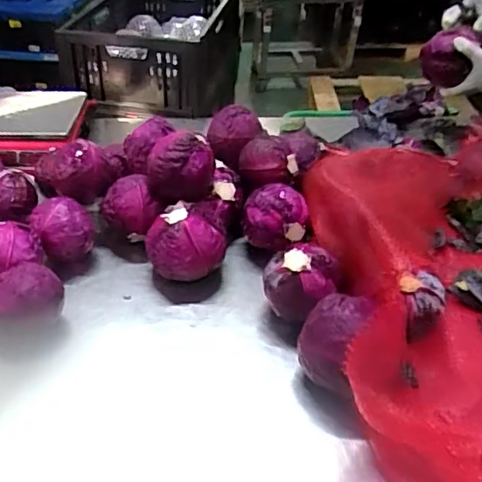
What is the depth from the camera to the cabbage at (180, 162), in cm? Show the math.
Edge pixels: (180, 130), (180, 200)
Physical size across the view ~ 12.4 cm
Size in the image = 200 - 130 = 70 px
Focal length ~ 530 px
Depth = focal length * physical size / size in the image = 530 * 12.4 / 70 = 93.9 cm
